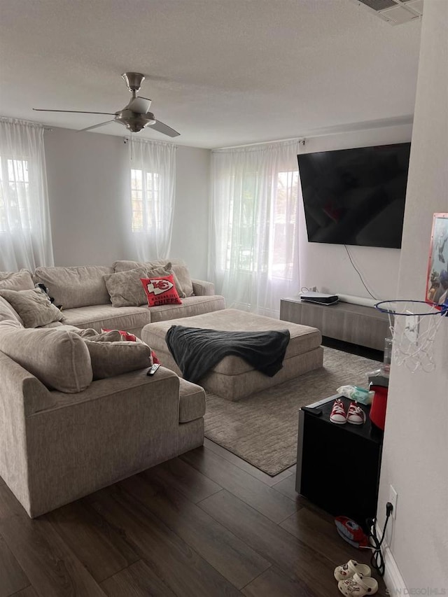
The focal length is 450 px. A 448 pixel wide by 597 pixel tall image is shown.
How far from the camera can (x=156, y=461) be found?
8.97ft

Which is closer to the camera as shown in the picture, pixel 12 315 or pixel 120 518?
pixel 120 518

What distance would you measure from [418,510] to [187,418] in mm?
1571

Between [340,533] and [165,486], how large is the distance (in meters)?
0.97

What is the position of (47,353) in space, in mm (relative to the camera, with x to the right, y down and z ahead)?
(-904, 279, 2279)

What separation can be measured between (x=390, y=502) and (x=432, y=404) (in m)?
0.59

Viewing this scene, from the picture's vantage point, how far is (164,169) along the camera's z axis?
21.7 feet

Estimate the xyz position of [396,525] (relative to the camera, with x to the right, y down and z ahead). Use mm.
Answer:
(696, 915, 1798)

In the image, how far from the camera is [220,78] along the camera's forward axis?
11.1 feet

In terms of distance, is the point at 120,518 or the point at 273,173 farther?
the point at 273,173

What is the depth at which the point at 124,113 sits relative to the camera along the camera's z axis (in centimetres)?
335

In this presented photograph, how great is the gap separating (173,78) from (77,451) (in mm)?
2708

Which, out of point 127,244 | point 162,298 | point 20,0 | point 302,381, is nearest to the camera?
point 20,0

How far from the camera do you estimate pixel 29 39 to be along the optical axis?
8.82 ft

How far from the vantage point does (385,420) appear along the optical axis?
6.58ft

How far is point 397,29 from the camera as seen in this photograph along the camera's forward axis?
2436mm

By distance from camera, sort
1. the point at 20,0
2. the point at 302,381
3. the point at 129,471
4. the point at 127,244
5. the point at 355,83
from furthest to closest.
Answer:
the point at 127,244
the point at 302,381
the point at 355,83
the point at 129,471
the point at 20,0

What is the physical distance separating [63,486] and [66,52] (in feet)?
8.70

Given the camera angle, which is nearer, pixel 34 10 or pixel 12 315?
pixel 34 10

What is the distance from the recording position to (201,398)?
2926 mm

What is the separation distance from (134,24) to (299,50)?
102 cm

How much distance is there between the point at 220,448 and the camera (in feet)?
9.73

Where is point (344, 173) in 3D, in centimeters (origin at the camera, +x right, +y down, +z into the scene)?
(145, -150, 535)
